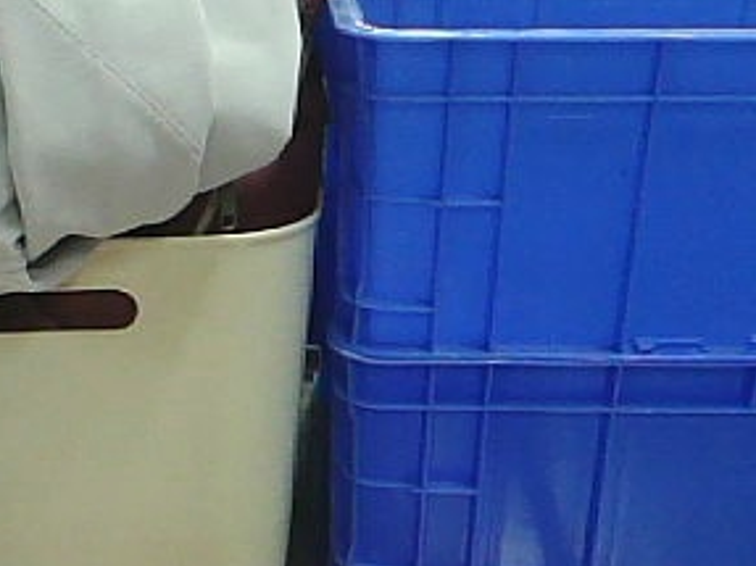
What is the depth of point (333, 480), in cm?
71.9
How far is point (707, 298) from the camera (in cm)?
63.9
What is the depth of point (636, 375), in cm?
65.2
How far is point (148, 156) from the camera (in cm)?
51.7
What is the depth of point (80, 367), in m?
0.632
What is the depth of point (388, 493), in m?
0.691
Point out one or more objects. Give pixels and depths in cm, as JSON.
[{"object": "cream plastic basket", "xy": [151, 469], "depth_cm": 66.3}, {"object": "grey jacket", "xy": [27, 27], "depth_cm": 48.4}, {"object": "dark red garment", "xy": [288, 193], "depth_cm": 64.1}]
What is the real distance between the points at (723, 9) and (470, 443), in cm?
40.0
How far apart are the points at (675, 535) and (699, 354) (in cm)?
10.9
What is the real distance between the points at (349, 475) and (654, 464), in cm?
16.1
